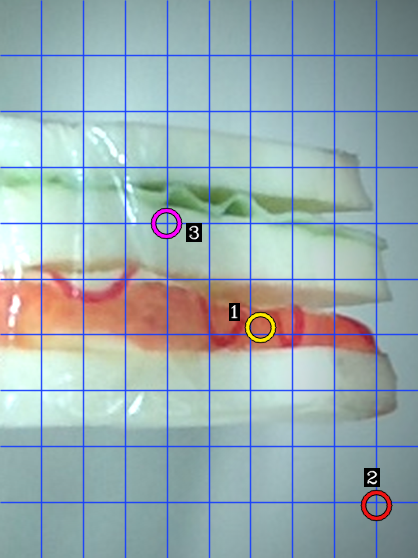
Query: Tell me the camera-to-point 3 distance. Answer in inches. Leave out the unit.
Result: 4.6
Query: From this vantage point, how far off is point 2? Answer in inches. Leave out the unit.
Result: 12.5
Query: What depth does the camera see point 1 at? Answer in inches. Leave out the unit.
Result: 4.8
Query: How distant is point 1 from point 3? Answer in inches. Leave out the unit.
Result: 0.8
